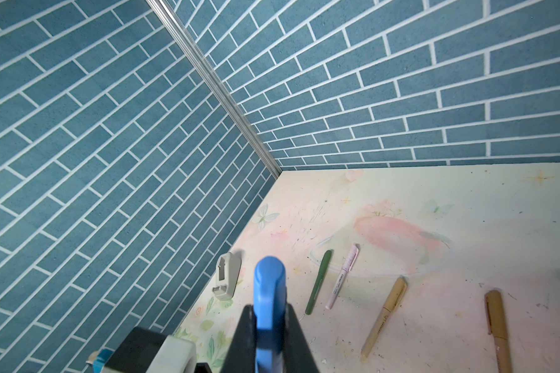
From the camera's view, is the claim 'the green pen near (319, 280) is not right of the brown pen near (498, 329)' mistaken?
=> no
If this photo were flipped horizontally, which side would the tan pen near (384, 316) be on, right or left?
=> left
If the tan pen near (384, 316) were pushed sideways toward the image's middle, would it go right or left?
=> left
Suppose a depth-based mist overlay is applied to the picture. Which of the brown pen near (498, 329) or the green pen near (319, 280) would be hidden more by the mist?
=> the green pen
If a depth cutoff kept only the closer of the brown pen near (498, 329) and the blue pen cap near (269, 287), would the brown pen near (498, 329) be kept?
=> no
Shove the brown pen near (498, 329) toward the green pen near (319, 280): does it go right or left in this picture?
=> left
